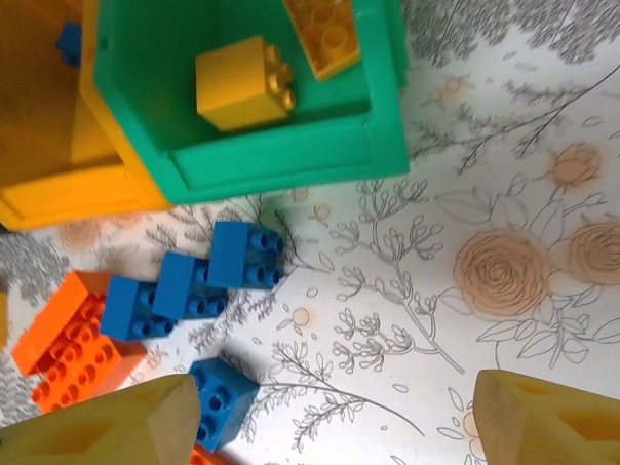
- the small blue lego at pixel 227,394 lateral displacement from the fingertips: left by 5.0 centimeters
- the yellow brick at pixel 242,78 alignment move from the tool axis: left by 4.3 centimeters / up by 6.0 centimeters
- gripper lateral delta to the orange brick at pixel 83,289: left by 13.4 centimeters
- the small blue lego at pixel 227,394 vertical displacement from end effector boresight, wrist camera: down by 7.6 centimeters
